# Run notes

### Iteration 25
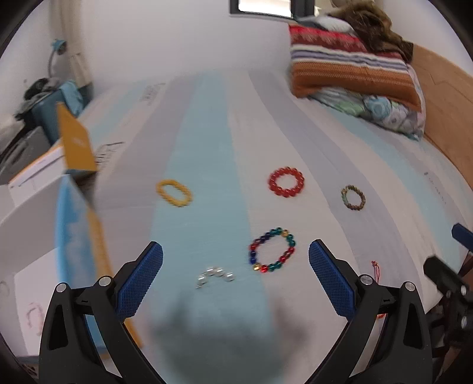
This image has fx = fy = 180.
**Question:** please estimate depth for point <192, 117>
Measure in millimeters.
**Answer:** approx. 545 mm

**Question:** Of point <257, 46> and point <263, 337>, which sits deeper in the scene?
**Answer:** point <257, 46>

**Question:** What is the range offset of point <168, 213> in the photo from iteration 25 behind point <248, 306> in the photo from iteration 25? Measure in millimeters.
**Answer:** approx. 93 mm

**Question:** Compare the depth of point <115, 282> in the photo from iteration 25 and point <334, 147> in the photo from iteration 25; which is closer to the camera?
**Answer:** point <115, 282> in the photo from iteration 25


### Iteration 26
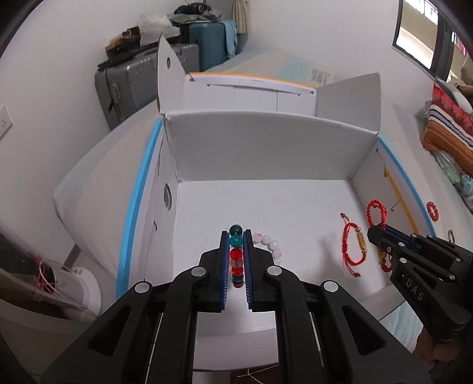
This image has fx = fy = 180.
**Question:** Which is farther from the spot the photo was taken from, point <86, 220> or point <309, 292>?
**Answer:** point <86, 220>

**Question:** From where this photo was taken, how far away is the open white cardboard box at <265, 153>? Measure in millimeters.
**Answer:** approx. 250 mm

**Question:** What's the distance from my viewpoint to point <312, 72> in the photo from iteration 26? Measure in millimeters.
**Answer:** approx. 774 mm

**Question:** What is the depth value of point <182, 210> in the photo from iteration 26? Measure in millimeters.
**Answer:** approx. 251 mm

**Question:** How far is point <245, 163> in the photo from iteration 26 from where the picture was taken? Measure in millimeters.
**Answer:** approx. 262 mm

